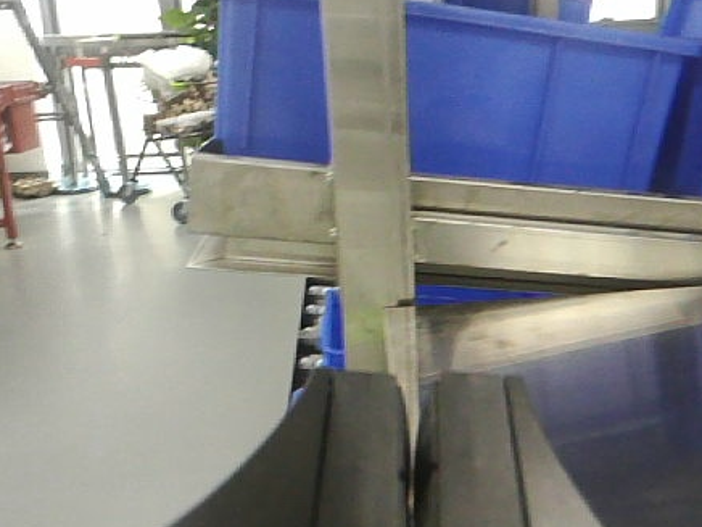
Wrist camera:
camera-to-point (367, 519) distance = 8.1 centimeters.
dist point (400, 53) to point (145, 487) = 141.9 centimeters.
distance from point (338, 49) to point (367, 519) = 56.1 centimeters.
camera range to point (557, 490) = 8.8 centimeters.
